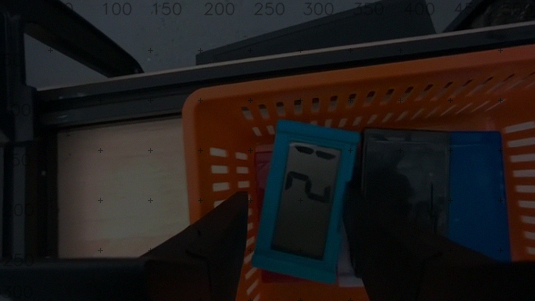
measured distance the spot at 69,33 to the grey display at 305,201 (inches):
8.3
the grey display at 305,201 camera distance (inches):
4.2
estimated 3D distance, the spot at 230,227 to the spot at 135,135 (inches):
4.4
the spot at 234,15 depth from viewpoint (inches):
43.1
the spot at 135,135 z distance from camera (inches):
6.3
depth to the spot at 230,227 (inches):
3.1
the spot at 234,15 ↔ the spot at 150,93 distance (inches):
42.9
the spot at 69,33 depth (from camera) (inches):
7.7
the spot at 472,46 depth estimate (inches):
4.8
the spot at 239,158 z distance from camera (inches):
5.0
